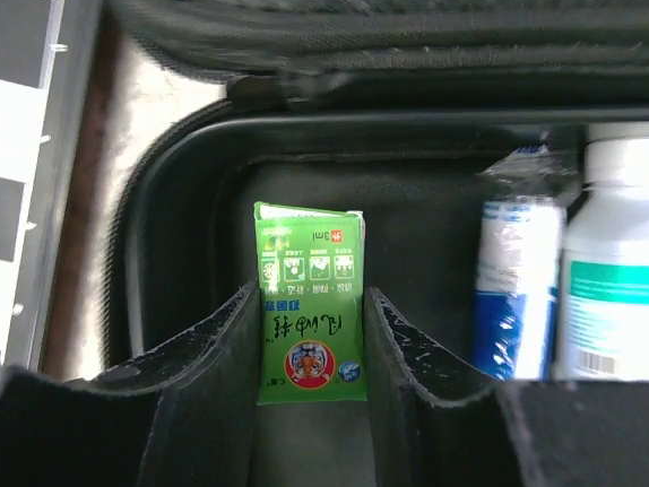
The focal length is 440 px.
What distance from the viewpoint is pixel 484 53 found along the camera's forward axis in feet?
0.333

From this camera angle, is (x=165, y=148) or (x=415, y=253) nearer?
(x=165, y=148)

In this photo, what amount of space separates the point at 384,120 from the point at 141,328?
8.8cm

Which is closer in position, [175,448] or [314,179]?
[175,448]

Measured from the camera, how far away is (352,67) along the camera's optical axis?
0.338 feet

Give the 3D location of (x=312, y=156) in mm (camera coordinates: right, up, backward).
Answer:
(-5, 37, -188)

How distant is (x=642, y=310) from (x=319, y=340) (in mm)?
118

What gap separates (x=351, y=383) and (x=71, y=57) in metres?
0.163

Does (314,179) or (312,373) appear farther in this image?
(314,179)

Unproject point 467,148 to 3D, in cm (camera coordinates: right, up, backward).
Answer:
(5.9, 3.9, -18.1)

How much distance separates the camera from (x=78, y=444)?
0.044 m

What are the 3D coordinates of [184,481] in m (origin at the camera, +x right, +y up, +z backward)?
(-0.022, -0.038, -0.070)

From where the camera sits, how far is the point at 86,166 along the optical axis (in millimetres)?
193

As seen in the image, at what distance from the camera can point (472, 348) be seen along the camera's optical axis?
190 millimetres

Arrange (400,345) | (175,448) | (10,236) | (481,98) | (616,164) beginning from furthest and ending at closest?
1. (10,236)
2. (616,164)
3. (481,98)
4. (400,345)
5. (175,448)

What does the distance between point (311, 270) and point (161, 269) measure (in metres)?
0.046

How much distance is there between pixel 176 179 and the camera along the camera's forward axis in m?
0.133

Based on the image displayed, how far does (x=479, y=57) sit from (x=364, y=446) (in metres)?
0.177

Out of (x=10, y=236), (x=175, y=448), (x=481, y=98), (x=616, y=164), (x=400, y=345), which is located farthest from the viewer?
(x=10, y=236)

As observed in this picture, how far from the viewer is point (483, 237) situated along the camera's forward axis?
0.181 m

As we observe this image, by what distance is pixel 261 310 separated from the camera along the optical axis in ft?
0.424

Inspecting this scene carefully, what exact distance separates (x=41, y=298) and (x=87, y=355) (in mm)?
38

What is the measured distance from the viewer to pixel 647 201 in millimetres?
157
